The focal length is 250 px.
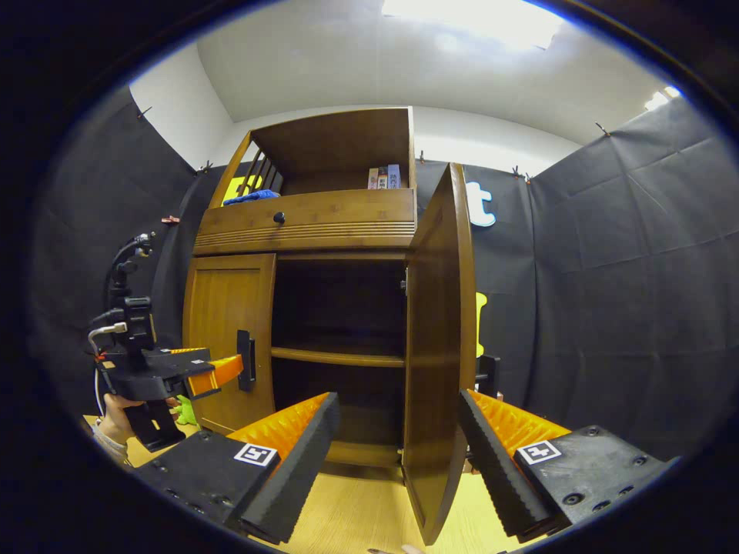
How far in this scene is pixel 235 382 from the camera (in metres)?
0.442

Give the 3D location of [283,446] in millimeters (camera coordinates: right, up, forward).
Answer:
(-39, -80, 76)

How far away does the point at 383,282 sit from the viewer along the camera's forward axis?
2.435 ft

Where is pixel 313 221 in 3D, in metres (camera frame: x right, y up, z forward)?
(-0.119, 0.131, 0.501)

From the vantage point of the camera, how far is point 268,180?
924 mm

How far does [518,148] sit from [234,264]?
2.143 meters

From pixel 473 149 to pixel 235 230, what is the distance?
5.418ft

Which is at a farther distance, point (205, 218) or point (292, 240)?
point (205, 218)

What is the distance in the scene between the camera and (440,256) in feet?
0.663

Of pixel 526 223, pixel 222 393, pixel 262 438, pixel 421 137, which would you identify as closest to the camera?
pixel 262 438

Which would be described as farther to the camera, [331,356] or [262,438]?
[331,356]

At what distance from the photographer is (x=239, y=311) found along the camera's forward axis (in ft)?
1.570

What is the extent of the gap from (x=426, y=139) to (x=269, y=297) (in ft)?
5.614

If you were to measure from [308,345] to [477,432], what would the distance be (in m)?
0.517

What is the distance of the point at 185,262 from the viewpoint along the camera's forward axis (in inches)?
37.52

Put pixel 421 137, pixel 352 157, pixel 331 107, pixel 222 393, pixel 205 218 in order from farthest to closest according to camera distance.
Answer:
pixel 331 107
pixel 421 137
pixel 352 157
pixel 205 218
pixel 222 393

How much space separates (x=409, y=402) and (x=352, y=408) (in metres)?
0.424

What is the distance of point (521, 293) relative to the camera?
0.958 meters

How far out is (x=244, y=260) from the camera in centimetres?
50.1

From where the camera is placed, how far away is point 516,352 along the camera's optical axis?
911 mm

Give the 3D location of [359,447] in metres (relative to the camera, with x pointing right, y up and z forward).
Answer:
(-0.039, -0.485, 0.484)

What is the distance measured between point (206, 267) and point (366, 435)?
0.648m

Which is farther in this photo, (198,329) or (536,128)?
(536,128)
